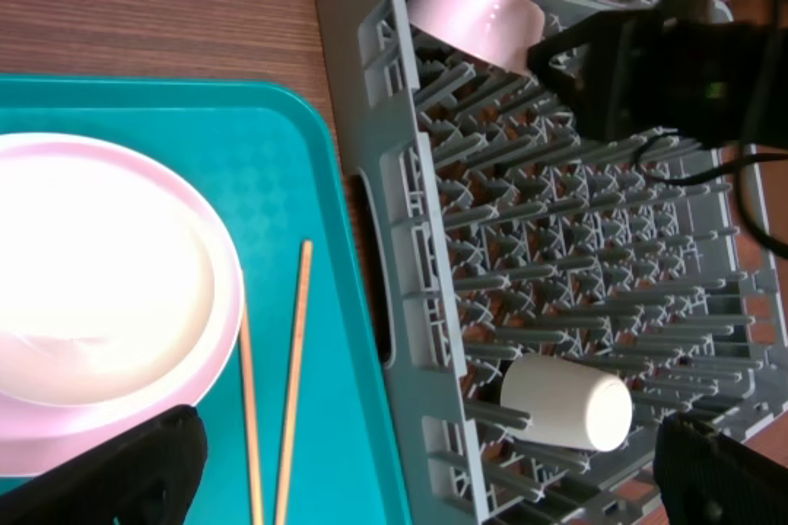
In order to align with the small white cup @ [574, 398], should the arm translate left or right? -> From what I can see, right.
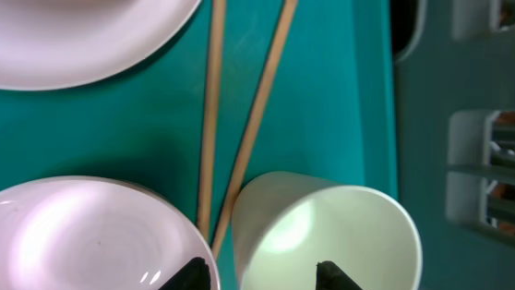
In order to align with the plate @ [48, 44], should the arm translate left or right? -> From what I can see, left.
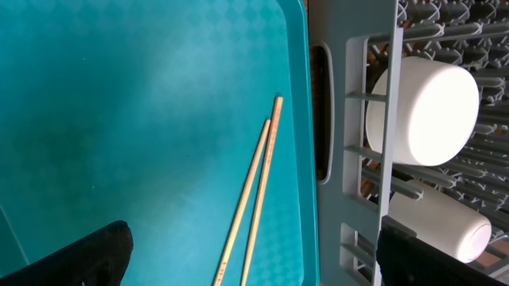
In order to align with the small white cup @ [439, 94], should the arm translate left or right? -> From what I can see, right.
